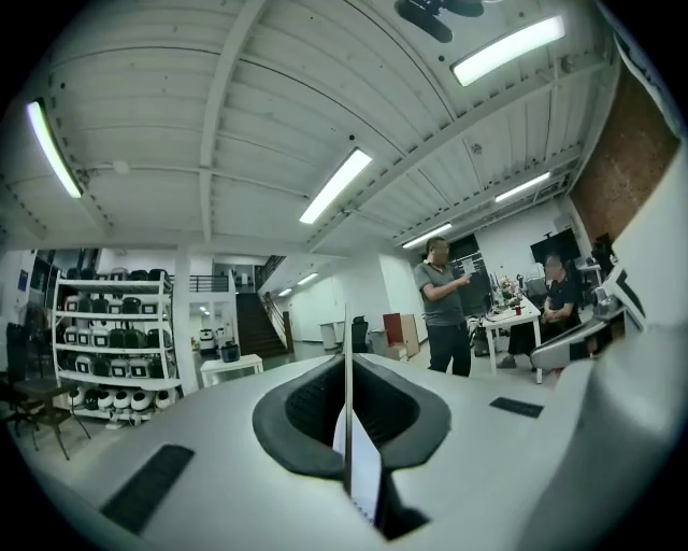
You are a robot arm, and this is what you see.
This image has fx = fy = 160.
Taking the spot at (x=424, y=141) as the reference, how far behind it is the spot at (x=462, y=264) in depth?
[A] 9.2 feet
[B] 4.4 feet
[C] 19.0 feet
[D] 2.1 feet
A
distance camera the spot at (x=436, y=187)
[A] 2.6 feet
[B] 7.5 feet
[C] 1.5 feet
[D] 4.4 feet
B
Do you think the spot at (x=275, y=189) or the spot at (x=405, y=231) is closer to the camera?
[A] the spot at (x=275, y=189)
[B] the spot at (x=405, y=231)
A
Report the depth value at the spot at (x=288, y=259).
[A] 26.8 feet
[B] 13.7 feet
B
